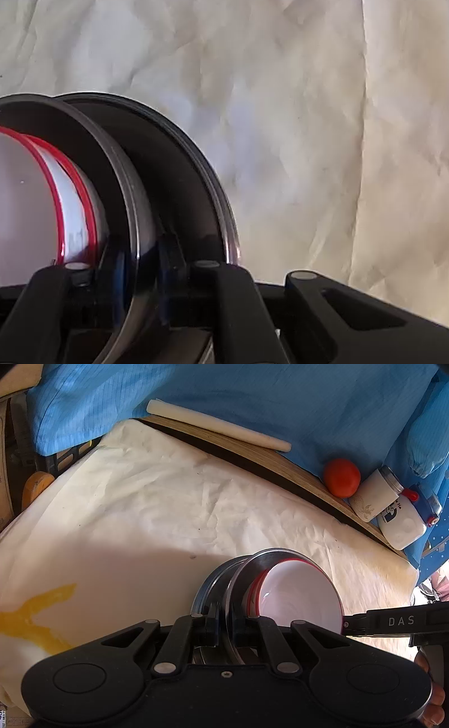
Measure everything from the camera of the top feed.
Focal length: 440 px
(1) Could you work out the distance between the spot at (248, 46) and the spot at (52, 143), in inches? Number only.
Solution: 4.5
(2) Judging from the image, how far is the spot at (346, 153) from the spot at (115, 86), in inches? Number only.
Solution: 5.0
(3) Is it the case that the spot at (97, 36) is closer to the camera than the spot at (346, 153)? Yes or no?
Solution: no
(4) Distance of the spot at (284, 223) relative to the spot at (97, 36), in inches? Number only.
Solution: 6.0
